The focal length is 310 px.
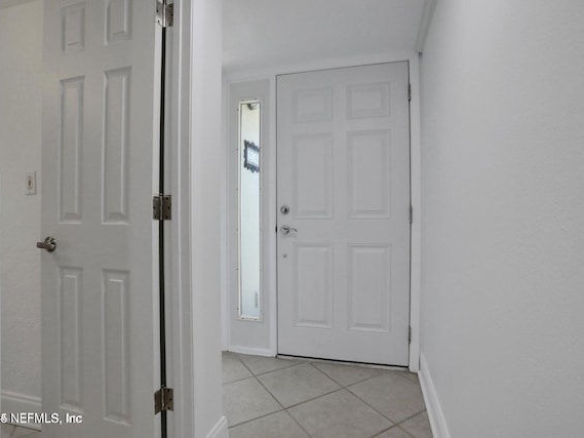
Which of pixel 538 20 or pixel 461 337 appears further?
pixel 461 337

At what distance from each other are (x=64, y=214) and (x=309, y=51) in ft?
6.13

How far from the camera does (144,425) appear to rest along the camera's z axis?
124 cm

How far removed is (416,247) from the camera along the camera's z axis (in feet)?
7.11

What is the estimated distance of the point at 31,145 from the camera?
5.66 feet

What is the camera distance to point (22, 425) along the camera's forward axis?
1.63 m

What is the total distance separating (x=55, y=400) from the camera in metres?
1.37

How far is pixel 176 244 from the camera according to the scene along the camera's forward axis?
1244 mm

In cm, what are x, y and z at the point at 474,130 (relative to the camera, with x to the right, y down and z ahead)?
(58, -28, 95)

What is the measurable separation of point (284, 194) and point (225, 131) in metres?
0.73

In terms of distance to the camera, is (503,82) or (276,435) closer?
(503,82)

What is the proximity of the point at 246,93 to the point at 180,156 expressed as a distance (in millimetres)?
1485

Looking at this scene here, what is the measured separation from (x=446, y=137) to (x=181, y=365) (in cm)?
148

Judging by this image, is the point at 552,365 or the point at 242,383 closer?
the point at 552,365

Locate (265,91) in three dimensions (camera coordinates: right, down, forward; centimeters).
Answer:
(-21, -103, 247)

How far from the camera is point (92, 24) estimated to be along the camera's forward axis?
133cm

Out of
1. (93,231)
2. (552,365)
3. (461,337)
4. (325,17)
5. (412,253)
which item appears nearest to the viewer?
(552,365)

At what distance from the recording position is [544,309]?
55cm

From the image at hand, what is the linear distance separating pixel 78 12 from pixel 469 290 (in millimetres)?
1954

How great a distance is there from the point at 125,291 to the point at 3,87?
4.96 ft

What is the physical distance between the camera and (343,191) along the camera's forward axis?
2.29m

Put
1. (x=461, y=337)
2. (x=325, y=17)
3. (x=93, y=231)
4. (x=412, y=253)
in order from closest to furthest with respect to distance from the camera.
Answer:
(x=461, y=337), (x=93, y=231), (x=325, y=17), (x=412, y=253)

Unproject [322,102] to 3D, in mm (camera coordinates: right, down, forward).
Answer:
(240, -900, 2343)
